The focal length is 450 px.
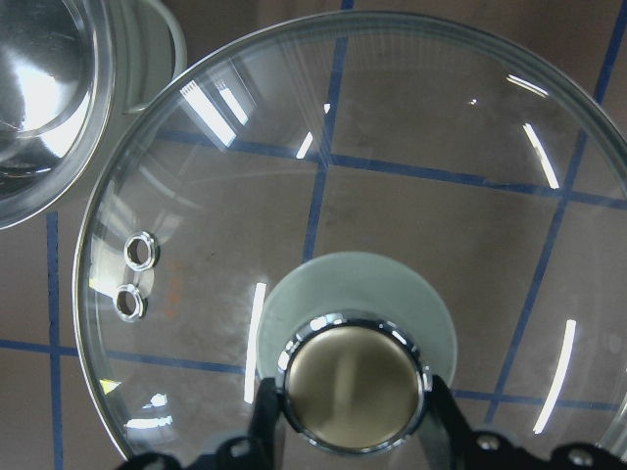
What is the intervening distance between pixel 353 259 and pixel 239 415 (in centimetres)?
13.1

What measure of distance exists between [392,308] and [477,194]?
31.1cm

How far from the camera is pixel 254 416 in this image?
0.420 feet

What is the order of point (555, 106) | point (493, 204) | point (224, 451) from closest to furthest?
1. point (224, 451)
2. point (555, 106)
3. point (493, 204)

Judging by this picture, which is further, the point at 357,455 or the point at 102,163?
the point at 102,163

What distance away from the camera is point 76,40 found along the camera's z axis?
34.1cm

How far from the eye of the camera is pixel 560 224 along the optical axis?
43.9cm

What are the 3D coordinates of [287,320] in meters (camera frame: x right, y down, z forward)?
(-0.011, 0.030, 0.152)

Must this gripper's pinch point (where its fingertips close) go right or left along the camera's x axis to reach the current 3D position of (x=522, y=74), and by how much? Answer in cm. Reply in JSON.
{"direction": "right", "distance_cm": 6.8}

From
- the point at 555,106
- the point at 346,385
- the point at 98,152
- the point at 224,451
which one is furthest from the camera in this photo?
the point at 98,152

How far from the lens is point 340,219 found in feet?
1.399

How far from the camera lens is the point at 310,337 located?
13.4cm

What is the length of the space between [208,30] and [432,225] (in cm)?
26.5

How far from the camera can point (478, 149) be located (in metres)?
0.414

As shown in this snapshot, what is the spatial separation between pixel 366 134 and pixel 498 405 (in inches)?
13.80

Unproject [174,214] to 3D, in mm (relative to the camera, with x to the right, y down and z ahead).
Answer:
(-73, -9, 229)

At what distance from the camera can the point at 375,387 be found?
0.132 m

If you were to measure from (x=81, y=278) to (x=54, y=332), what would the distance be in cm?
32.9

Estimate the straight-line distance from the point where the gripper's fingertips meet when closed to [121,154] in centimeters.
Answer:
13.7

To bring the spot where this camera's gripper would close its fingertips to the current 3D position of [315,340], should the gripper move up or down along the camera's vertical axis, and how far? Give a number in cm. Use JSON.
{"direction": "up", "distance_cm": 2.8}

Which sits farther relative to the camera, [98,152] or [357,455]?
[98,152]

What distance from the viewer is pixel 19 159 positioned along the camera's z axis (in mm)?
357

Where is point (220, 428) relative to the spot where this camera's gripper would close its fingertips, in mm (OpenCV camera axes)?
(-60, 39, 68)

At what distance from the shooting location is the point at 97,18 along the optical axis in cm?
25.3

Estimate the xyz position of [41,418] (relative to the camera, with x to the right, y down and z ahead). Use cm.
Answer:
(-30.6, 20.6, 49.6)

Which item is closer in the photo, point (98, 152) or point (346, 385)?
point (346, 385)

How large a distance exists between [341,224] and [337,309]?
292 millimetres
